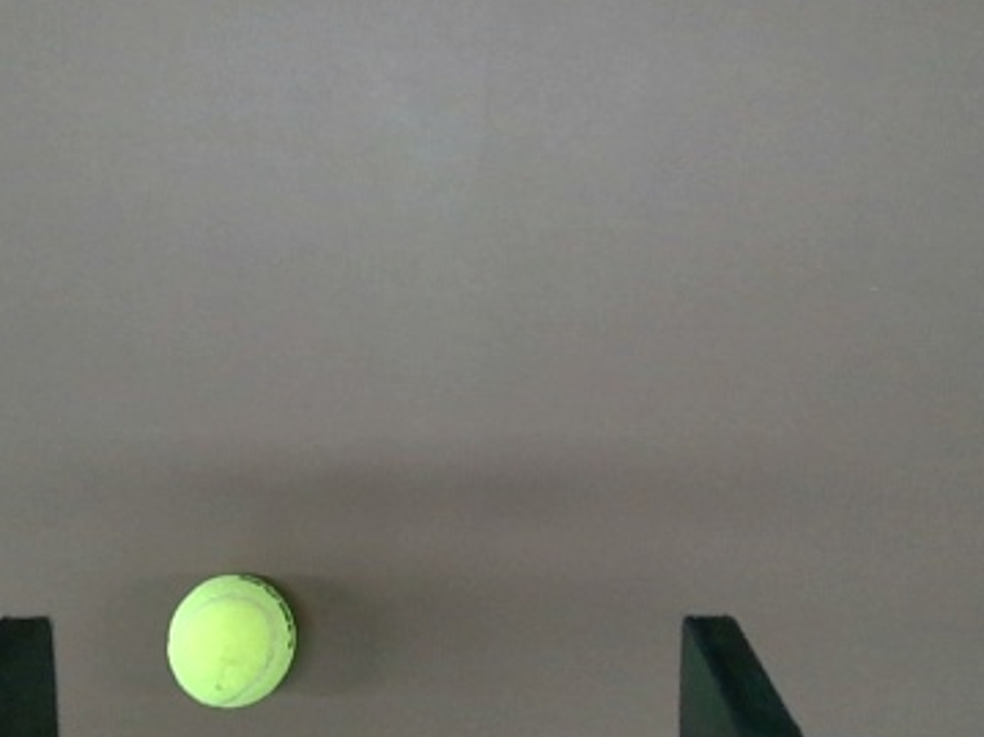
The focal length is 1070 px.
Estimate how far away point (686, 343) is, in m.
0.60
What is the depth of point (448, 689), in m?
0.59
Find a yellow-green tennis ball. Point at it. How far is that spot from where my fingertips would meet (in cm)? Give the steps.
Where the fingertips would meet: at (372, 638), depth ≈ 16.4 cm
Yellow-green tennis ball: at (231, 634), depth ≈ 54.7 cm
Ahead = object depth − fingertip depth = 54.7 − 16.4 = 38.3 cm
Right of the fingertips ≈ -9.7 cm
Down from the fingertips ≈ 14.3 cm
Total distance = √(ahead² + right² + down²) = √(38.3² + (-9.7)² + 14.3²) = 42.0 cm
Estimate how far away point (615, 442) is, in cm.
59.5
